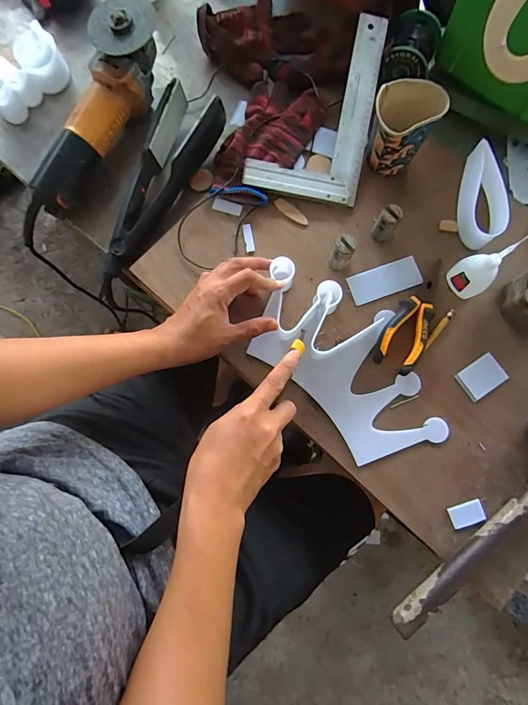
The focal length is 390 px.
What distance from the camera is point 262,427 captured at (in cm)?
37.7

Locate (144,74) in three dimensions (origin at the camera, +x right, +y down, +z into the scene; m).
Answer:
(-0.161, -0.374, 0.520)

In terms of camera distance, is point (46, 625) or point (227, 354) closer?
point (46, 625)

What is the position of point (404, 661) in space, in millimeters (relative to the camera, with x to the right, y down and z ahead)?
(399, 874, 1095)

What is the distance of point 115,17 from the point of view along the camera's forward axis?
1.584 feet

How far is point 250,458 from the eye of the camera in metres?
0.366

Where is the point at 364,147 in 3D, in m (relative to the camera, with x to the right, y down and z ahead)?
(0.135, -0.274, 0.517)

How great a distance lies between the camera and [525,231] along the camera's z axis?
525 millimetres

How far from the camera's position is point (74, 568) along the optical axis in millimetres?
291

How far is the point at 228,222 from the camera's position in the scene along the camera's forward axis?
0.523 meters

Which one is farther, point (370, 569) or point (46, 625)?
point (370, 569)

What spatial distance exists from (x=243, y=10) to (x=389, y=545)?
1307mm

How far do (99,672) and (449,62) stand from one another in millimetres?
792

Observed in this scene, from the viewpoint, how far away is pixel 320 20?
583 mm

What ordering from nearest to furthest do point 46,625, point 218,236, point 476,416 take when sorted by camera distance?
point 46,625 < point 476,416 < point 218,236

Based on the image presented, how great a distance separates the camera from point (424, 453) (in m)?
0.460

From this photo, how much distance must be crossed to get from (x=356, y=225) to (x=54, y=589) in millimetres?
496

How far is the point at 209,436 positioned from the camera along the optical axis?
372 mm

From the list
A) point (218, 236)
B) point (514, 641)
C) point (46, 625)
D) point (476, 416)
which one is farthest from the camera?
point (514, 641)

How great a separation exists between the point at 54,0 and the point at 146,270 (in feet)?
1.506

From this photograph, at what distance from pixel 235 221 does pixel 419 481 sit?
0.401m

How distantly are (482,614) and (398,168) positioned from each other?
48.52 inches
